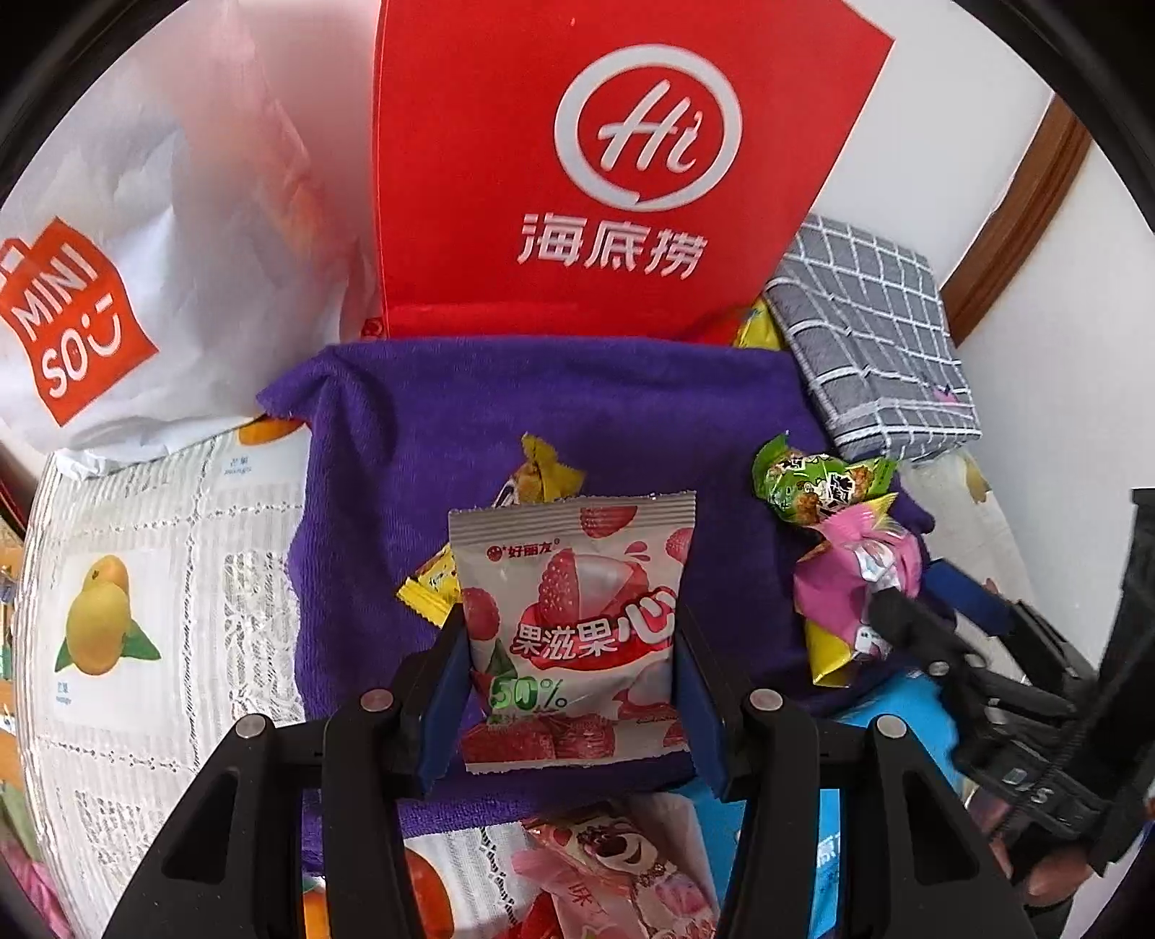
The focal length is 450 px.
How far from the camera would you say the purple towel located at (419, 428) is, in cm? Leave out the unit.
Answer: 21
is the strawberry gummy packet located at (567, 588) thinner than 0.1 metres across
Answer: Yes.
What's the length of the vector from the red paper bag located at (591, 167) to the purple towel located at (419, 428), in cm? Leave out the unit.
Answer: 15
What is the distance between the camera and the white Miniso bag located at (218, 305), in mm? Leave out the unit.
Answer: 127
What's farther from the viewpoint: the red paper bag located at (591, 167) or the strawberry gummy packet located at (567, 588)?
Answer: red paper bag
